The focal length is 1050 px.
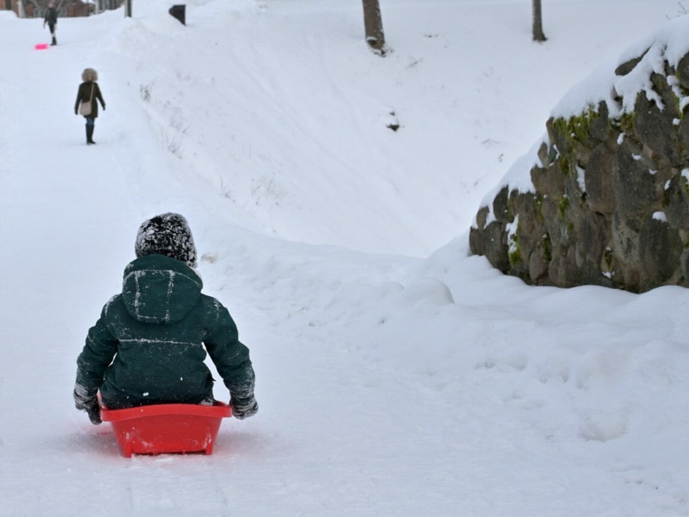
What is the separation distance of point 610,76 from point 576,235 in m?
1.22

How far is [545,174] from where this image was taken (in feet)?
28.1

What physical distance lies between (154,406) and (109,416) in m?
0.23

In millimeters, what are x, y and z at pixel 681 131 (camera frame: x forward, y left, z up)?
(6689, -2118, 800)

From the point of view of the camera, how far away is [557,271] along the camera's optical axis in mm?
8331

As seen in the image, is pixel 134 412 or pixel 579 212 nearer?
pixel 134 412

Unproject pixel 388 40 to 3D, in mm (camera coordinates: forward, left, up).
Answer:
(33727, -1414, 7017)

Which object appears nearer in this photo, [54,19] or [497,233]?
[497,233]

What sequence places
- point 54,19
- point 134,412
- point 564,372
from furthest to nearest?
point 54,19 → point 564,372 → point 134,412

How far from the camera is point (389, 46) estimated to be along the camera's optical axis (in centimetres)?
3307

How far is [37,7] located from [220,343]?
247ft

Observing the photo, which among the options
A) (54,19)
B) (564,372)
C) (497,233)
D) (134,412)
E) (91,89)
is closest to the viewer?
(134,412)

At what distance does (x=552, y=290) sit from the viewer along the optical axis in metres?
8.22

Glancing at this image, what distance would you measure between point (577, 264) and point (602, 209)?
57cm

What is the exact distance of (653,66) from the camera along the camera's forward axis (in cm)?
697

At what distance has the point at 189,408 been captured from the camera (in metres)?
5.01

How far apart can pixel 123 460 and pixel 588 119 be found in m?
4.43

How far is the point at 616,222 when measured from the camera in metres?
7.44

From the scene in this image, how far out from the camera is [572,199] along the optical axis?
319 inches

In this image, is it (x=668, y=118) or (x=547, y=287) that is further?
(x=547, y=287)

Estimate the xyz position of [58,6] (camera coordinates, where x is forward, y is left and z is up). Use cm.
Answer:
(6972, 1924, 1694)

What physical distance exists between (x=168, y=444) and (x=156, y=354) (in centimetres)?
47

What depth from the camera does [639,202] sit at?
715 cm
